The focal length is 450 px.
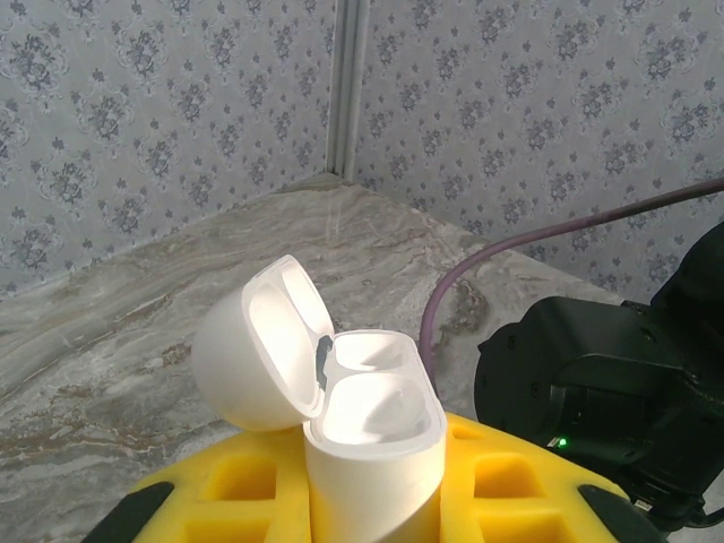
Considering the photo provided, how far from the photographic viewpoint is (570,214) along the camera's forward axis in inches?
27.23

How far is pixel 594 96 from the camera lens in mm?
608

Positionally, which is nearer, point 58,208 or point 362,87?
point 58,208

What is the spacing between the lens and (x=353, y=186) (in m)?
0.821

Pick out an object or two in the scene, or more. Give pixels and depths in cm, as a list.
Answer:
- charging case (373, 447): 5.9 cm

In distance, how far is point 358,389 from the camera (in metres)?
0.073

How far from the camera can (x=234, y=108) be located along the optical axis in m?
0.657

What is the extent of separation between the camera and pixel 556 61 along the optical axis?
24.29 inches

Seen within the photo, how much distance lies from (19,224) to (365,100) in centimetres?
57.7

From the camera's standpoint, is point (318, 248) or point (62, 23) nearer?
point (62, 23)

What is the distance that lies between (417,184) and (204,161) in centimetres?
38.2

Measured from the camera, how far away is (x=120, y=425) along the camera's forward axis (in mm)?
377

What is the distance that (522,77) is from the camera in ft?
2.137

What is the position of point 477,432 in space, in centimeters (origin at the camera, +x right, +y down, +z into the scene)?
(1.9, 2.8, 7.7)

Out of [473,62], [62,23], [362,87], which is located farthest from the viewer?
[362,87]

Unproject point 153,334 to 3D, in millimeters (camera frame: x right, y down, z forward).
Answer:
(-226, 65, 466)

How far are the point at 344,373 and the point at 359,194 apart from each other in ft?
2.412

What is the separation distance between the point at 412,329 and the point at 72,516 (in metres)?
0.350
